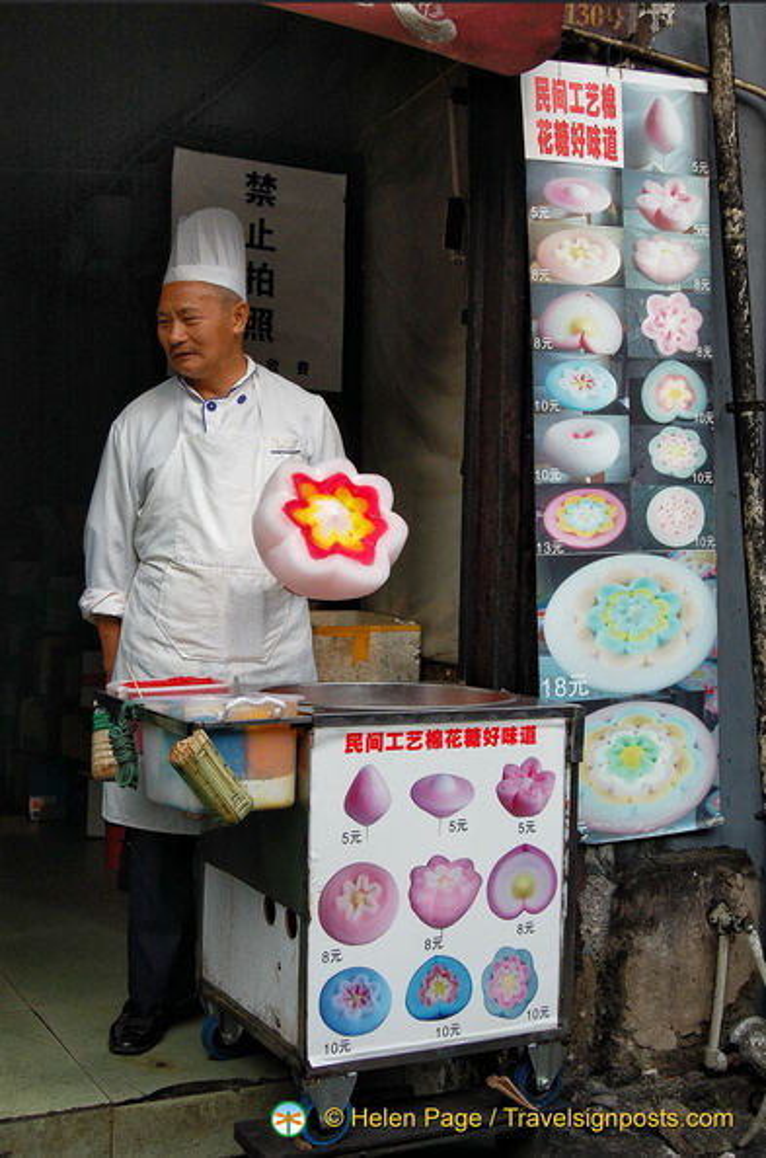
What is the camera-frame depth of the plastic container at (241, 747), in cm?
306.6
